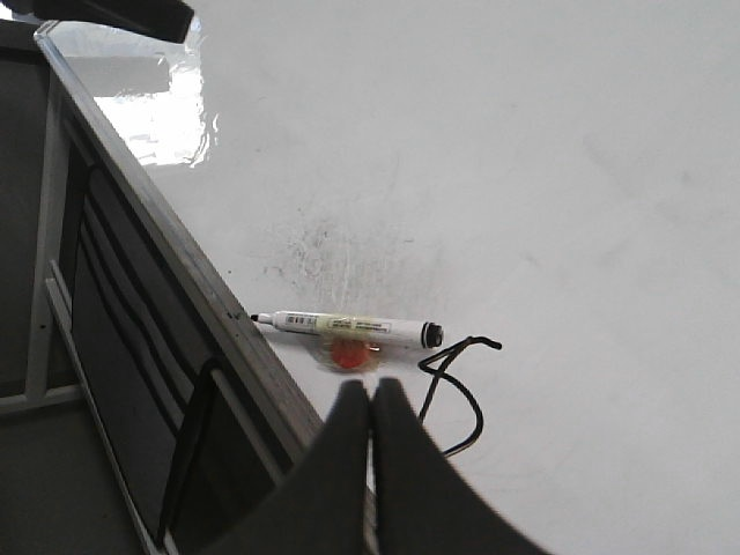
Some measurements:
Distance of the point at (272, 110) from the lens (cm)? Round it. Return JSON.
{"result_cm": 52}
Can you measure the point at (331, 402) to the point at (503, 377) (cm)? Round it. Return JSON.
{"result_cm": 11}
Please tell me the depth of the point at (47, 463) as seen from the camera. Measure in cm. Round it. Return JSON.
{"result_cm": 119}
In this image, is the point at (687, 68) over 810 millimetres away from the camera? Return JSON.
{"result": false}
